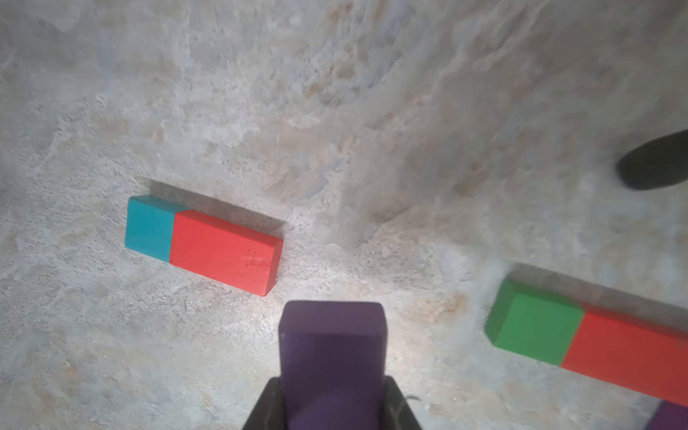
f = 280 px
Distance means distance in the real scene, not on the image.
**Question:** The point at 383,391 is how far from the point at 38,91?
**Answer:** 26.3 centimeters.

**Question:** The point at 117,289 is how far from the point at 114,38?
**Answer:** 15.1 centimeters.

**Question:** The point at 42,391 is how far from the point at 279,20?
**Answer:** 32.3 centimeters.

**Question:** Of the point at 38,91 and the point at 552,233, is the latter farther from the camera? Return a boolean.
**Answer:** False

**Question:** Distance of the point at 383,391 from the lens?
**Answer:** 8.2 centimeters.

**Question:** Okay, the point at 114,38 versus the point at 42,391: which one's closer to the camera?
**Answer:** The point at 114,38.

